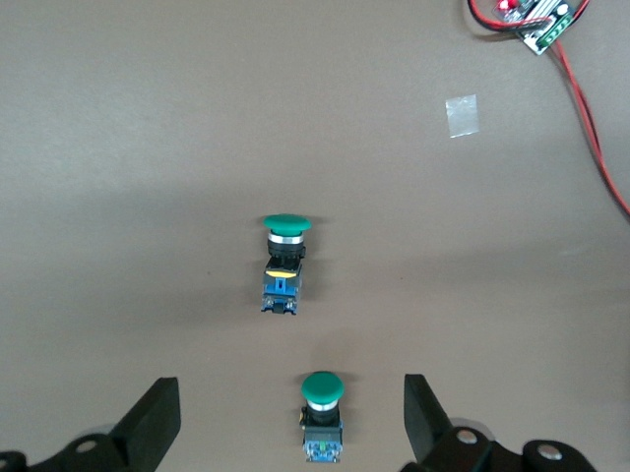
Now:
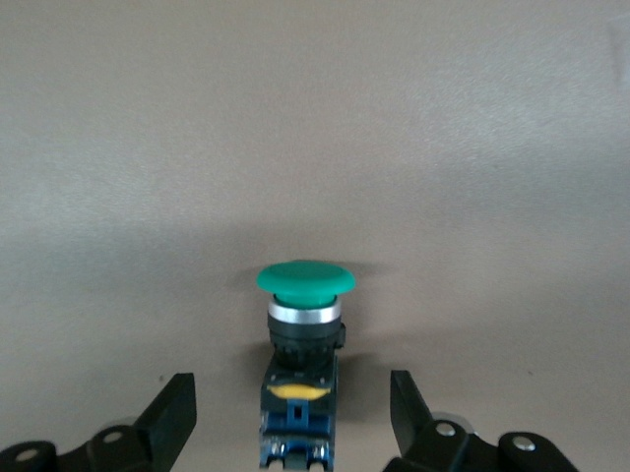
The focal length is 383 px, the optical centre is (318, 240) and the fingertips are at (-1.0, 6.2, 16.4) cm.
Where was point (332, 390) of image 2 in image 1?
[297, 275]
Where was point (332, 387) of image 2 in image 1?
[297, 274]
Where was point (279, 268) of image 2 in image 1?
[274, 217]
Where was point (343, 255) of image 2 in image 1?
[306, 212]
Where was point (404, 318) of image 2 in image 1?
[336, 246]
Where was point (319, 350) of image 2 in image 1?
[291, 257]
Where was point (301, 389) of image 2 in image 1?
[282, 273]
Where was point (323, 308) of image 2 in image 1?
[294, 236]
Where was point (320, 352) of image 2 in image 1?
[292, 258]
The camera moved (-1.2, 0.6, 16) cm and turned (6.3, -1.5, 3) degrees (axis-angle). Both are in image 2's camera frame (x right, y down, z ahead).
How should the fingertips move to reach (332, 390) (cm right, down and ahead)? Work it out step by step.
In image 1: (297, 275)
Lens distortion: small
Corrected for the turn = (297, 275) rotated by (-6.3, 1.5, -3) degrees = (310, 319)
Shift in y = 319 − 390 = -71 px
Pixels from centre = 319 − 240 = 79 px
Depth = (focal length × move down − pixels from centre × move ahead) ÷ shift = (383 × 0.6 − 79 × 16) ÷ (-71) = (229.8 − 1264) ÷ (-71) = -1034.2 ÷ (-71) = 14.6 cm
Right of the camera = (x − centre x) × depth ÷ focal length = (332 − 318) × 14.6 ÷ 383 = 0.5 cm
Down from the camera = (y − centre y) × depth ÷ focal length = (390 − 240) × 14.6 ÷ 383 = 5.7 cm
From the fingertips = (right, down, depth) − fingertips = (0.5, 5.7, 14.6) − (-1.0, 6.2, 16.4) = (1.5, -0.5, -1.8) cm
Would closing now pinch that exact spot? yes
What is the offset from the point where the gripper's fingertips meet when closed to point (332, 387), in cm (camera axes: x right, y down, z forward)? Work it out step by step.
In image 1: (297, 274)
Lens distortion: small
Corrected for the turn = (297, 274) rotated by (-6.3, 1.5, -3) degrees = (310, 318)
Shift in y = 318 − 387 = -69 px
Pixels from centre = 318 − 240 = 78 px
Depth = (focal length × move down − pixels from centre × move ahead) ÷ shift = (383 × 0.6 − 78 × 16) ÷ (-69) = (229.8 − 1248) ÷ (-69) = -1018.2 ÷ (-69) = 14.8 cm
Right of the camera = (x − centre x) × depth ÷ focal length = (332 − 318) × 14.8 ÷ 383 = 0.5 cm
Down from the camera = (y − centre y) × depth ÷ focal length = (387 − 240) × 14.8 ÷ 383 = 5.7 cm
From the fingertips = (right, down, depth) − fingertips = (0.5, 5.7, 14.8) − (-1.0, 6.2, 16.4) = (1.5, -0.5, -1.6) cm
Would closing now pinch that exact spot? yes
